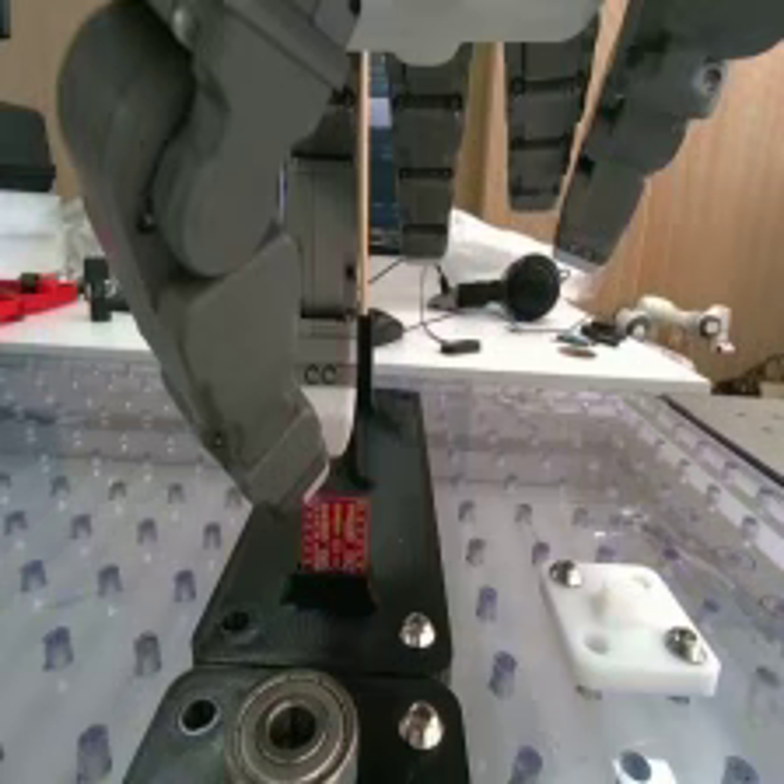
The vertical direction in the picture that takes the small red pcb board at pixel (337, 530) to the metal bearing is down.
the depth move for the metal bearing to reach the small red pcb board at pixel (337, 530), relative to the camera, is farther
